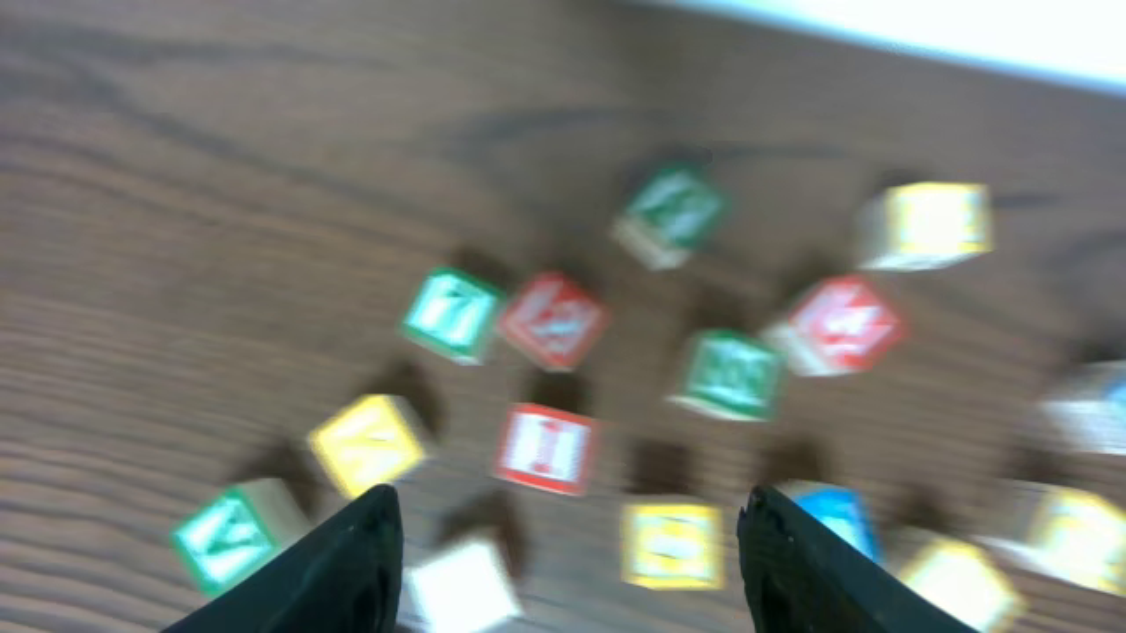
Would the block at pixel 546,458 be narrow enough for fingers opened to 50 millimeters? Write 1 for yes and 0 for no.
1
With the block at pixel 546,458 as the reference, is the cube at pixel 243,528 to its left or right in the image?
Left
